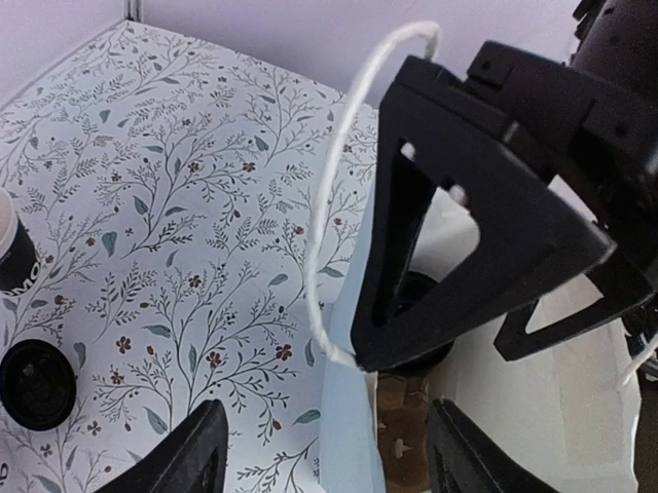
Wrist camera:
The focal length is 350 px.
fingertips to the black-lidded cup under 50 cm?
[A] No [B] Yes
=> [B]
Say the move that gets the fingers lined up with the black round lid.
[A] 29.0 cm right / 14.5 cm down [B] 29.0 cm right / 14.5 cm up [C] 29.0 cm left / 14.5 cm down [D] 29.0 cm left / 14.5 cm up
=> [C]
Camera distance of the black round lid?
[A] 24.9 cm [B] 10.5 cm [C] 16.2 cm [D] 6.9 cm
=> [A]
